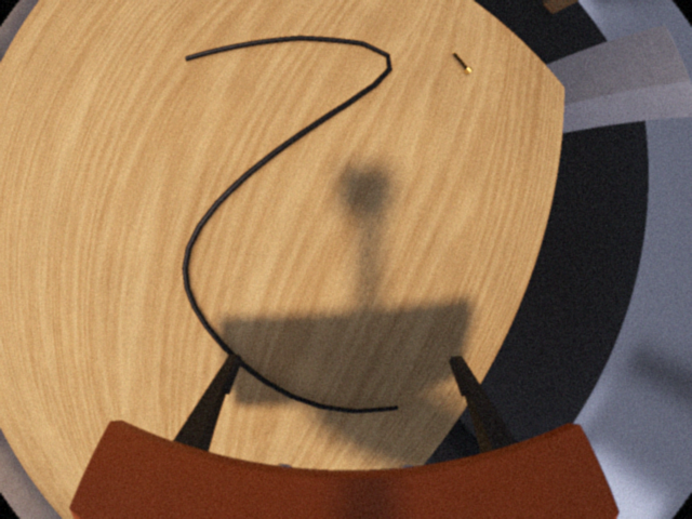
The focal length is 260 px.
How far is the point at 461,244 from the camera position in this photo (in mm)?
173

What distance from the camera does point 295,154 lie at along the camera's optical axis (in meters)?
0.139

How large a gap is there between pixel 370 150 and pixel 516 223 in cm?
13.8

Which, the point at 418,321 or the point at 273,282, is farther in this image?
the point at 418,321

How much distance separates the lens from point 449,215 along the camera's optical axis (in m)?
0.167

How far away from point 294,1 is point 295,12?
0.042ft

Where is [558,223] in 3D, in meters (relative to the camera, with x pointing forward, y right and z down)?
(1.316, 1.422, -0.242)

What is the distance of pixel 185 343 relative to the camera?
14.2 cm

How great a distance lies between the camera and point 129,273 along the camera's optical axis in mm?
126

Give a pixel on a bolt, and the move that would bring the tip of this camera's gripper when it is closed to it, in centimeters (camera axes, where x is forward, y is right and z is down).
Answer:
(463,64), offset (2.5, 9.1, -20.2)

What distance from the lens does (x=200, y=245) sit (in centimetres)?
13.5

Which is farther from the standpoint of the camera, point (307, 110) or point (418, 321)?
point (418, 321)

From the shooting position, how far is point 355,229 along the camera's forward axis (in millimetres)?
154

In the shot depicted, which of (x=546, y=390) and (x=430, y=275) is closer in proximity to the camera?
(x=430, y=275)

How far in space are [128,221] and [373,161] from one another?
0.160m

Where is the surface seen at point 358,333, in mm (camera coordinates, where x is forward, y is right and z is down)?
(167, 8, 49)

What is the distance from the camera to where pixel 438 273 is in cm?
17.3

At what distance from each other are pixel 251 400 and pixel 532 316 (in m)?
1.808
